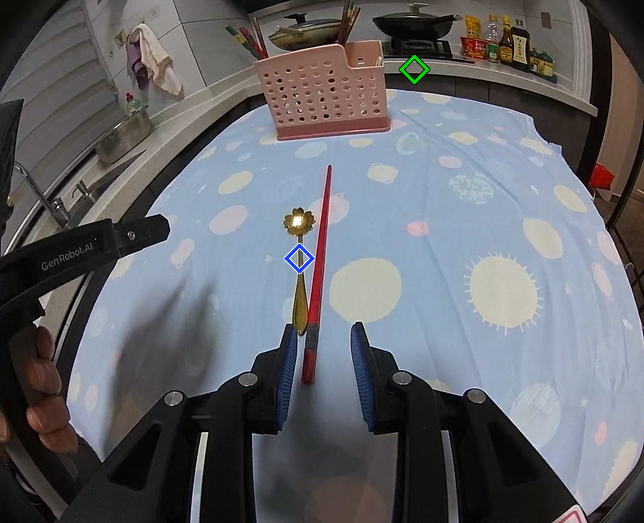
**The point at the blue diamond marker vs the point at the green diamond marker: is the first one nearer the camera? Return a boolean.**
True

